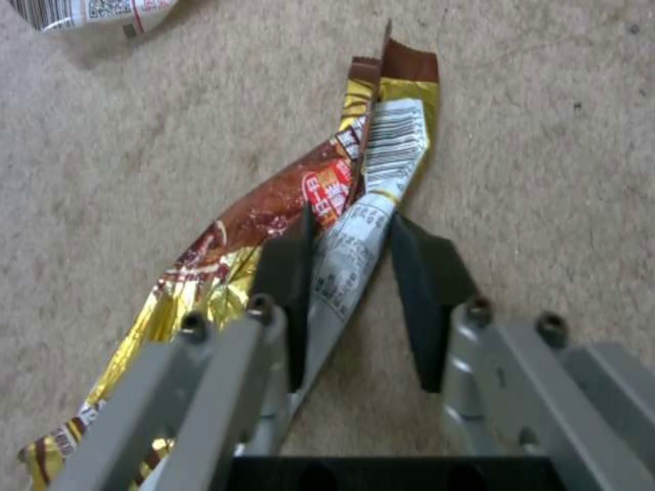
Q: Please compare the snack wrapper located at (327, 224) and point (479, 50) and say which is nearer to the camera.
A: The snack wrapper located at (327, 224) is closer to the camera.
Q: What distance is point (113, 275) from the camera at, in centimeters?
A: Estimated at 14.1 cm.
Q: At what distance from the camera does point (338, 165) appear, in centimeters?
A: The camera is 12.6 cm from point (338, 165).
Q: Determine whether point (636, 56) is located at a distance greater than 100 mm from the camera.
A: Yes
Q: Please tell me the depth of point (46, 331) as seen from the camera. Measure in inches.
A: Its depth is about 5.4 in.
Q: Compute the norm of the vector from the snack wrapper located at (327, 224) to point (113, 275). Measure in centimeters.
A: approx 9.4 cm
